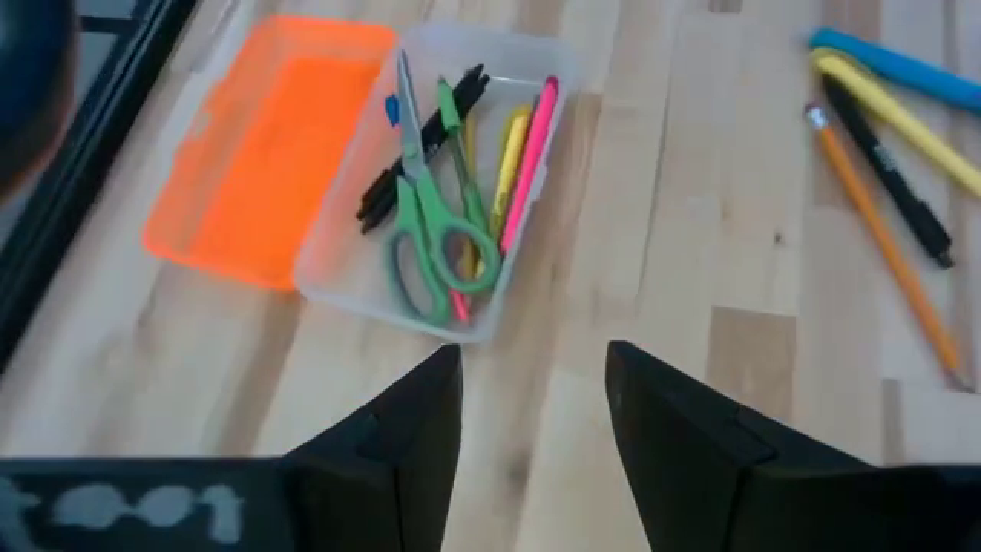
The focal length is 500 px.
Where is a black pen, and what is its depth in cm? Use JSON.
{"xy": [931, 235], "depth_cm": 28.0}
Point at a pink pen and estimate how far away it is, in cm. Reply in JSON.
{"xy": [549, 92], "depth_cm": 34.3}
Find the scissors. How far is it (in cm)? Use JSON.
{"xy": [431, 227], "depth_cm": 31.4}
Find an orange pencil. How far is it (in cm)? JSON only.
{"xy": [944, 347], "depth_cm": 26.6}
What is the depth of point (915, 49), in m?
0.328
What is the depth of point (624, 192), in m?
0.331
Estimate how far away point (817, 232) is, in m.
0.300
